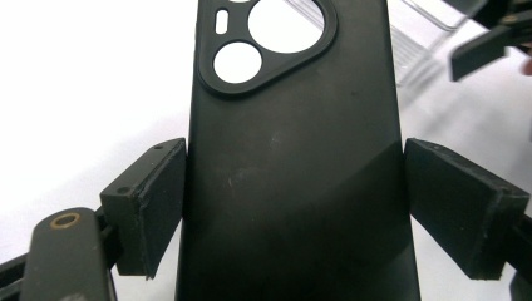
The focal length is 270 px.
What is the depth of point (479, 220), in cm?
5.9
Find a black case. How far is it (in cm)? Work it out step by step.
Position in the image: (296, 235)
Opposite edges: (188, 150), (400, 150)
Size in the image = 400 - 188 = 212 px
Physical size ~ 6.8 cm
Depth = focal length * physical size / size in the image = 270 * 6.8 / 212 = 8.7 cm
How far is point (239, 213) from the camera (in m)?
0.082
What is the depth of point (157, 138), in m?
0.202
